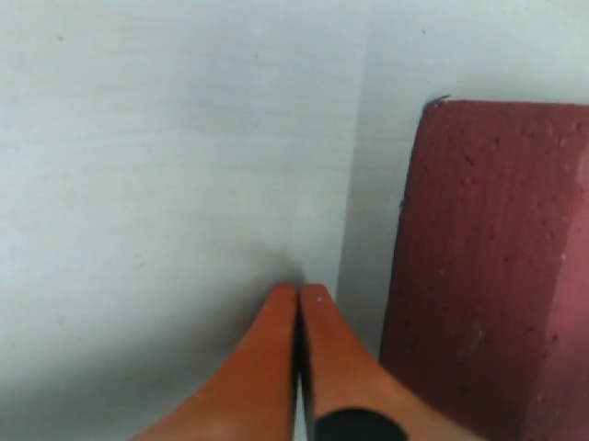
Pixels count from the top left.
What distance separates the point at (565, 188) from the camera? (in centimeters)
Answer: 9.1 centimeters.
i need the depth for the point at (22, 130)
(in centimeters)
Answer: 8.6 centimeters.
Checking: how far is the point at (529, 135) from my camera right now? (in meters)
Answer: 0.098 meters.
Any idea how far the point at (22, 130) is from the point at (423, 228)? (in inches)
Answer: 3.8 inches.
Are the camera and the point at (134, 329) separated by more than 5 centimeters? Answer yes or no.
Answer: Yes.
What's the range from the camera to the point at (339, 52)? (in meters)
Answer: 0.113 meters.
